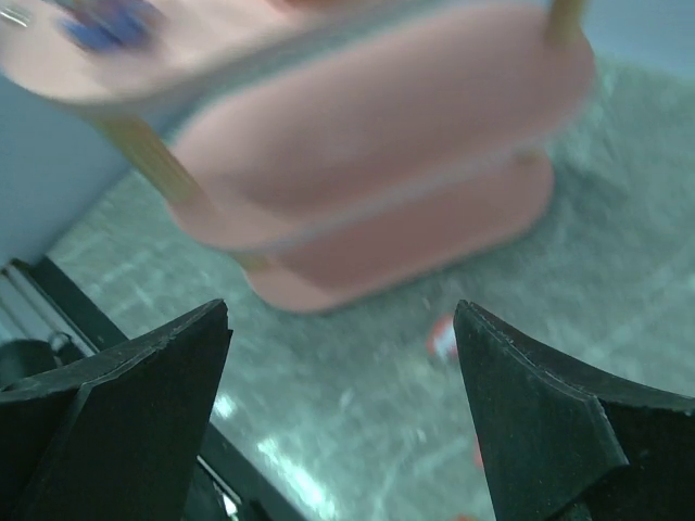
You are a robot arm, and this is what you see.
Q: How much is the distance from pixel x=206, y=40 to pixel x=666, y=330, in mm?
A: 485 mm.
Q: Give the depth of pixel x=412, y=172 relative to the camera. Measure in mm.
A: 341 mm.
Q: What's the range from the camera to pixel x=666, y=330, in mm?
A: 431 mm.
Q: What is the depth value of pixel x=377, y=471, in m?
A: 0.428 m.
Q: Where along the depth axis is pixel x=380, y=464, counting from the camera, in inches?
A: 16.9 in.
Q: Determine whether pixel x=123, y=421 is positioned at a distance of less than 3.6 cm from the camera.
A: No.
